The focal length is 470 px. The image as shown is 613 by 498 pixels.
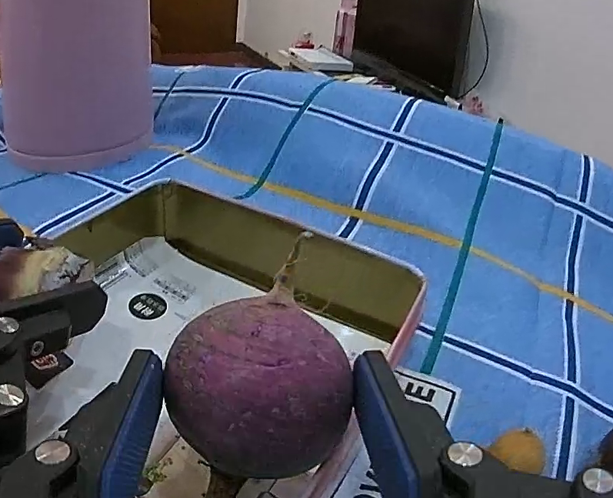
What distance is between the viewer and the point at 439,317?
0.806 ft

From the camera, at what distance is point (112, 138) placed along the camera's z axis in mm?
346

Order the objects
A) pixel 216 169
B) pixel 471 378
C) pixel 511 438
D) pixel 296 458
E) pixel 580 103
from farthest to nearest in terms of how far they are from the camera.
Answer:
pixel 580 103 > pixel 216 169 > pixel 471 378 > pixel 511 438 > pixel 296 458

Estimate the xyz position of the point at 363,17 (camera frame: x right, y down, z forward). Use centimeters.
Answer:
(29.1, -108.6, 203.7)

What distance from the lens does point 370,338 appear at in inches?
8.67

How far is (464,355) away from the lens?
224mm

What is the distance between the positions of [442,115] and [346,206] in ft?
0.398

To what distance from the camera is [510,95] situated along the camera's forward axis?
59.96 inches

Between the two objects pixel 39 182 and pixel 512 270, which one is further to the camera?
pixel 39 182

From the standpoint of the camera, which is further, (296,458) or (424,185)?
(424,185)

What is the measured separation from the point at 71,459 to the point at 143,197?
0.180m

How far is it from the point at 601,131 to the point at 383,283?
4.495 feet

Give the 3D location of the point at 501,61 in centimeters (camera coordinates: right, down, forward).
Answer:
(72.3, -66.7, 152.4)

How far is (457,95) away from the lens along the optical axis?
5.397ft

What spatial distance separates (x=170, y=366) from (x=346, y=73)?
84.89 inches

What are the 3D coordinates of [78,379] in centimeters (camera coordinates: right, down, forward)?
(-9.5, 5.6, 17.8)

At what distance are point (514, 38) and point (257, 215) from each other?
5.270 ft

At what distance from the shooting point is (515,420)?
0.191 m

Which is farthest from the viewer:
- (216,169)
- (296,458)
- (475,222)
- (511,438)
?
(216,169)

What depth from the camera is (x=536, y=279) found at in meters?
0.277

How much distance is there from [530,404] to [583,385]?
0.039 metres

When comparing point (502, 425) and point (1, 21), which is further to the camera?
point (1, 21)

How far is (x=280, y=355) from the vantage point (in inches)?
4.07
